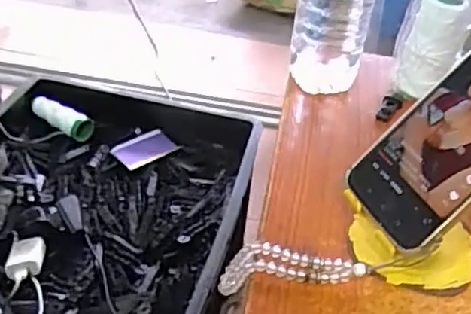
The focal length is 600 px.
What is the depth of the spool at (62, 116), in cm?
99.9
